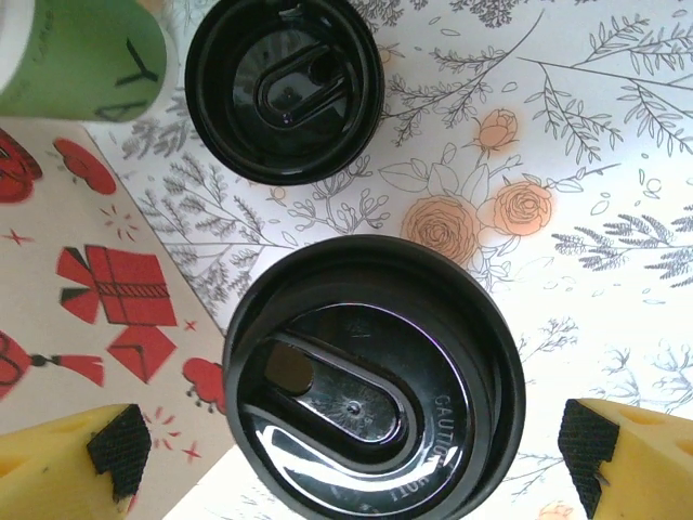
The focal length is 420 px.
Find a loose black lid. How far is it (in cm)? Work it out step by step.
Pixel: (284, 87)
Edge pixels: (185, 93), (383, 93)
Span in pixels = 383 - 185 = 198 px
Physical span ≈ 9.1 cm
Distance = focal length × physical span / span in pixels = 420 × 9.1 / 198 = 19.3 cm
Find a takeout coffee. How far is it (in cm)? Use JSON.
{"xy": [370, 374], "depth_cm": 11.3}
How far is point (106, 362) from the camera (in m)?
0.18
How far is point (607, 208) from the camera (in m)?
0.20
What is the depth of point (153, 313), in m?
0.23
